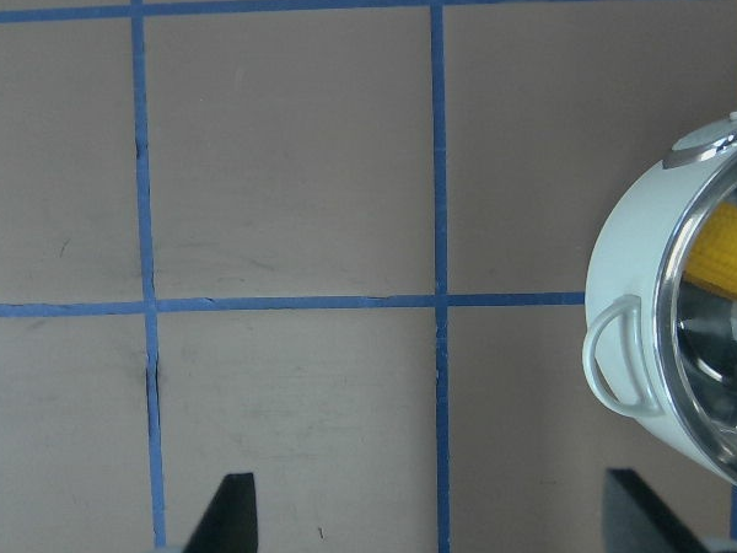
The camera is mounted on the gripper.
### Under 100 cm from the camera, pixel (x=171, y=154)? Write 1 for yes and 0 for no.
1

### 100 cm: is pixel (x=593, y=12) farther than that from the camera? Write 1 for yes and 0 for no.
0

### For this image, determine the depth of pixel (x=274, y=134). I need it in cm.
45.9 cm

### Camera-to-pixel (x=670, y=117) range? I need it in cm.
44.0 cm

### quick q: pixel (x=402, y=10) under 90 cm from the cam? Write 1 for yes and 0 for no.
1

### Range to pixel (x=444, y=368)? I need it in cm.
46.2 cm

